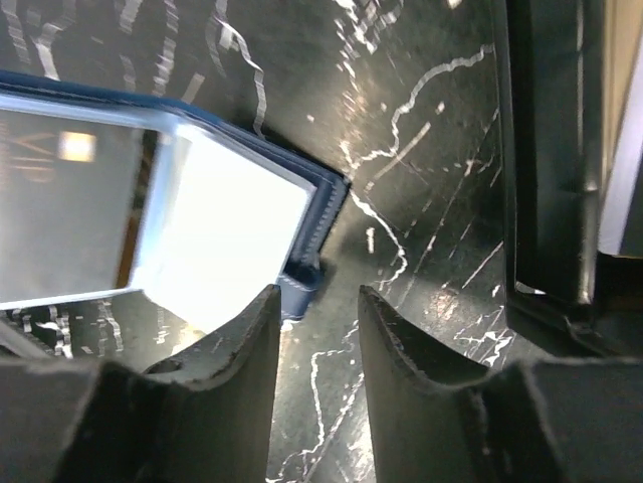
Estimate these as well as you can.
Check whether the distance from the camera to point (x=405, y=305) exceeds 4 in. yes
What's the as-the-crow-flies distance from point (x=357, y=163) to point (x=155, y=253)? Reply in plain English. The Euclidean distance from point (x=357, y=163) to point (x=155, y=253) measures 4.0 in.
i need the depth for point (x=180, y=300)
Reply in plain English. Seen from the camera, point (x=180, y=300) lies at a depth of 7.5 in.
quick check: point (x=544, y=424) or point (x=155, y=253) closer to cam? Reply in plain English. Comparing how far point (x=544, y=424) and point (x=155, y=253) are from the camera, the nearer is point (x=544, y=424).
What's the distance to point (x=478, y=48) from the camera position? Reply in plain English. The estimated depth of point (x=478, y=48) from the camera is 5.0 in.
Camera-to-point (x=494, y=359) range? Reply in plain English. The camera sees point (x=494, y=359) at a depth of 6.3 in.
